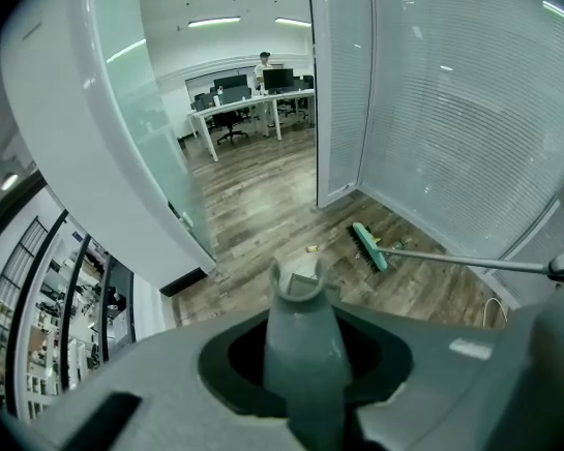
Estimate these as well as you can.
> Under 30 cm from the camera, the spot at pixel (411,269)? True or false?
False.
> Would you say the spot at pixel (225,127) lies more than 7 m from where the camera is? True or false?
False.
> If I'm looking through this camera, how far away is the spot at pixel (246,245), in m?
Looking through the camera, the spot at pixel (246,245) is about 1.076 m away.
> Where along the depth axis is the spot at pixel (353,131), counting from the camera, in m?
Looking through the camera, the spot at pixel (353,131) is about 0.933 m away.
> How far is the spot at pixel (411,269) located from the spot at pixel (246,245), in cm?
The 3D distance between the spot at pixel (411,269) and the spot at pixel (246,245) comes to 107.9 cm.
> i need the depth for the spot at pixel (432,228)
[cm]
In this image, the depth of the spot at pixel (432,228) is roughly 83.7 cm.
